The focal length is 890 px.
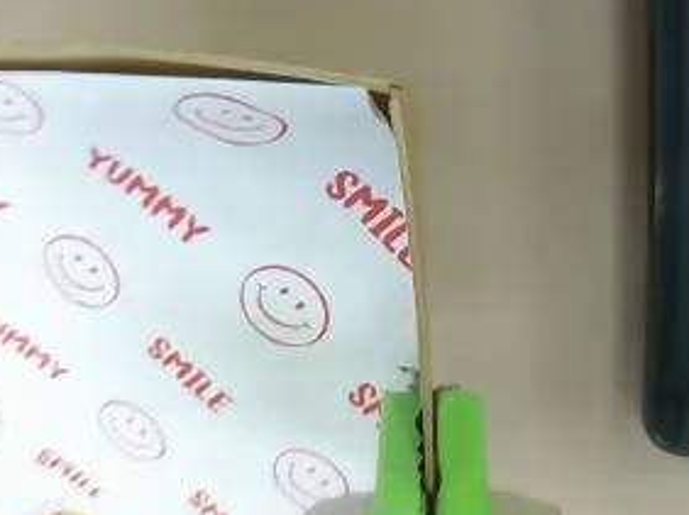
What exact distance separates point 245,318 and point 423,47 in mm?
185

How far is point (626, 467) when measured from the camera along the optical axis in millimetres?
387

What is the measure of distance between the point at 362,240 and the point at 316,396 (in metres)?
0.03

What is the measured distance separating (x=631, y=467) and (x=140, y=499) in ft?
0.89

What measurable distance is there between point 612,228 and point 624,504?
0.484 feet

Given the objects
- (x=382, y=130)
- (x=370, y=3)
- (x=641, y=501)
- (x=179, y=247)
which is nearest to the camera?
(x=382, y=130)

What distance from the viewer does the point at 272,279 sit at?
0.484 feet

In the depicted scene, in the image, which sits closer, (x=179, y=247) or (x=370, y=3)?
(x=179, y=247)

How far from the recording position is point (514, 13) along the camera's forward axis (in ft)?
0.99

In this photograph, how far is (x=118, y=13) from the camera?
314 millimetres

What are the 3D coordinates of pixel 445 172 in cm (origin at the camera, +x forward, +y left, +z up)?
(33.1, -3.8, 3.2)

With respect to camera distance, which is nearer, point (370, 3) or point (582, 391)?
point (370, 3)

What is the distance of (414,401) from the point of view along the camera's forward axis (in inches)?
5.42

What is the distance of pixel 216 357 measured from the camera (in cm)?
16.0

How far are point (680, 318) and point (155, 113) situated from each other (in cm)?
26.7

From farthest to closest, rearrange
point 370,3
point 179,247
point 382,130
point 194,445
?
point 370,3 > point 194,445 > point 179,247 > point 382,130

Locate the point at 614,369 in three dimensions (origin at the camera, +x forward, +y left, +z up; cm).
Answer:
(36.4, -11.4, -4.9)

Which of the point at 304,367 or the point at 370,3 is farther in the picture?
the point at 370,3

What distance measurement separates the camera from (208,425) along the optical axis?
16.8 cm

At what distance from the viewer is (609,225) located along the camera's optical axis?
33.5cm

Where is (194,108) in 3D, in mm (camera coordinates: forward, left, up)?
(136, 24, 23)

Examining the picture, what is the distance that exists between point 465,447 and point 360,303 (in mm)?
31

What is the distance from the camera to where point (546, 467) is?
0.39 metres
